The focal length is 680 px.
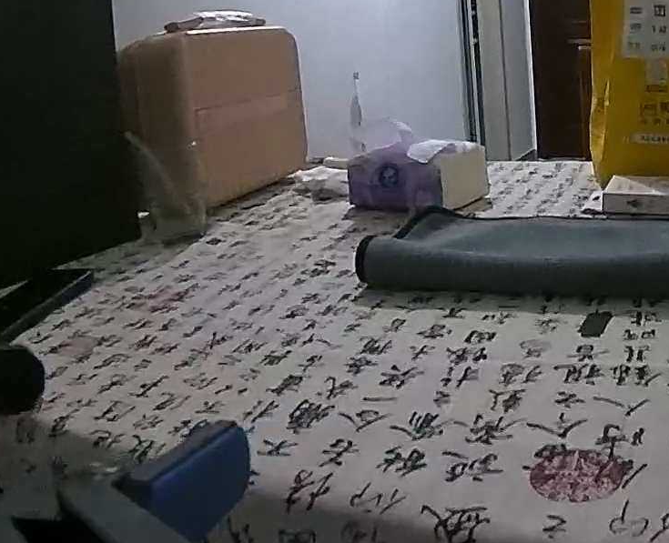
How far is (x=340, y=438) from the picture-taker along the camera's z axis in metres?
0.328

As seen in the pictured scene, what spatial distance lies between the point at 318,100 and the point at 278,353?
3.095 m

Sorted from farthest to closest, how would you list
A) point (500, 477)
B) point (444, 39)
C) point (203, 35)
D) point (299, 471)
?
point (444, 39) → point (203, 35) → point (299, 471) → point (500, 477)

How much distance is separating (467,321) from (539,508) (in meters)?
0.204

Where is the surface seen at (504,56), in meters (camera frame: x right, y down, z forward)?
(1.171, -1.537, 4.540)

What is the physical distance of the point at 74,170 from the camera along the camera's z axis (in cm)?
72.2

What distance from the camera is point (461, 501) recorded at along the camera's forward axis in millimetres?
265

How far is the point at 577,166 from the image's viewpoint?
90.6 centimetres

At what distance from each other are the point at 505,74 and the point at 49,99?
432.5 centimetres

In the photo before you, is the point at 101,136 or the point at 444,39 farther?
the point at 444,39

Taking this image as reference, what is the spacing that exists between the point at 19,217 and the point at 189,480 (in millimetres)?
653

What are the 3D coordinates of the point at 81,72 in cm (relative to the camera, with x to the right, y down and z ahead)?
(-29.5, -22.0, 70.9)

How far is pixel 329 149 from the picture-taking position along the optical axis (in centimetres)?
344.6

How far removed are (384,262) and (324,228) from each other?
0.768ft

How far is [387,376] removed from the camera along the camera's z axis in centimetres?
38.8

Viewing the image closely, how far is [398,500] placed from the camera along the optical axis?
0.892ft

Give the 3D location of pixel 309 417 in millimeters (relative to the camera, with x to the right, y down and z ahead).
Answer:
(-15, 77, 354)

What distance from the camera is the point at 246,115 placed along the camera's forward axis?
91.4 centimetres

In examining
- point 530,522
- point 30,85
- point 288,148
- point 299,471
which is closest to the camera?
point 530,522

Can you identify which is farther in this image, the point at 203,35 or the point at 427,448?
the point at 203,35

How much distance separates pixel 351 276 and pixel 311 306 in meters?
0.071

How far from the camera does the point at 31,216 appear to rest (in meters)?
0.689

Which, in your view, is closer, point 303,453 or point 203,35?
point 303,453
